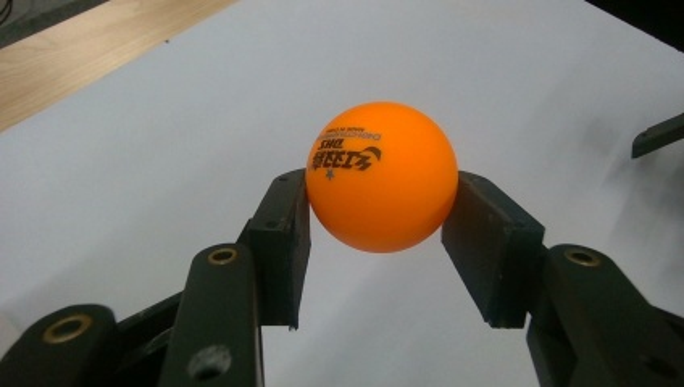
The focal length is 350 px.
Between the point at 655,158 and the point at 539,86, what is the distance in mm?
122

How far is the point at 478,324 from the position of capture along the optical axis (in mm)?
231

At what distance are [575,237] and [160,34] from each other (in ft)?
1.341

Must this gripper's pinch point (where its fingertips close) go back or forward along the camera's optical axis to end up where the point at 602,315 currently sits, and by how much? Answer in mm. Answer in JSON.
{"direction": "back", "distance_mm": 59}

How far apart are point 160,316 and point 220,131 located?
0.225 m

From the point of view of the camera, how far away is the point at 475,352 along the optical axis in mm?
222

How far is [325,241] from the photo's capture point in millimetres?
242

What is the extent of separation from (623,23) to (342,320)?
471 mm

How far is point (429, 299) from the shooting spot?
23.4 centimetres

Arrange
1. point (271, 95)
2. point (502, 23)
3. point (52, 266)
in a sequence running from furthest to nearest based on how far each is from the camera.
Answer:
point (502, 23), point (271, 95), point (52, 266)

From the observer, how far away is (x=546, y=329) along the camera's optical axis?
0.223 ft

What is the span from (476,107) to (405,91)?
6.7 cm

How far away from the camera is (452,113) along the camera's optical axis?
31.2 centimetres

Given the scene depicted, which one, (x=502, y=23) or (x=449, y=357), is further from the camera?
(x=502, y=23)

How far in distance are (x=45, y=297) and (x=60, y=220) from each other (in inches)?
1.94

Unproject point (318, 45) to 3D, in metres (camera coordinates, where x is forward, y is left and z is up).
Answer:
(0.326, 0.022, 0.138)

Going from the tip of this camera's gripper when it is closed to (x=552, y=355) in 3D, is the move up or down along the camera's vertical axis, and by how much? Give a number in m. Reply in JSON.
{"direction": "down", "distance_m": 0.028}

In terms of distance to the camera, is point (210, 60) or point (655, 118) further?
point (655, 118)

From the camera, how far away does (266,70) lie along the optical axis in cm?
30.4

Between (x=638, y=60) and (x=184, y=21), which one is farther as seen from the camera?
(x=638, y=60)

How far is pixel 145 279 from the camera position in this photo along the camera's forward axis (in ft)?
0.708

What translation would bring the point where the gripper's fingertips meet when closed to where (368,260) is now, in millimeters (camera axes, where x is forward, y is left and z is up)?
(129, -8, -44)

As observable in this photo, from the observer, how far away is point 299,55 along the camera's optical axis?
12.47 inches

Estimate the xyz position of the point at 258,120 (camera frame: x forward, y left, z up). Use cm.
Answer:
(28.0, 6.6, 5.9)

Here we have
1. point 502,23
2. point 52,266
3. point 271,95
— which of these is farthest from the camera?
point 502,23

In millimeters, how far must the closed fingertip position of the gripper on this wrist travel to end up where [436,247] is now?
156

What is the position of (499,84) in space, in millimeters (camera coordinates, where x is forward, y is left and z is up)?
(337, -152, 105)
